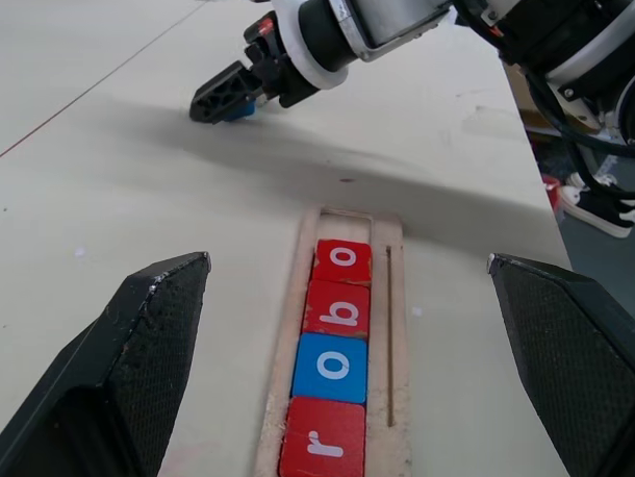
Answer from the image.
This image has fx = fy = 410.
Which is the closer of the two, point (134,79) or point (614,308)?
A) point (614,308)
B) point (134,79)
A) point (614,308)

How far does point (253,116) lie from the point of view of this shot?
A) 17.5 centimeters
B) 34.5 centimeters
B) 34.5 centimeters

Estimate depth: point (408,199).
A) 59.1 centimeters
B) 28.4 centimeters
B) 28.4 centimeters

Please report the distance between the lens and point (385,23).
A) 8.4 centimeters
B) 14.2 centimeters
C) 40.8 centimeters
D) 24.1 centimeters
D) 24.1 centimeters

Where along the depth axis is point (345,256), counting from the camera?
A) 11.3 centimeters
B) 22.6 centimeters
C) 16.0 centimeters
B) 22.6 centimeters

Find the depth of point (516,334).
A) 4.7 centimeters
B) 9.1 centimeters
B) 9.1 centimeters

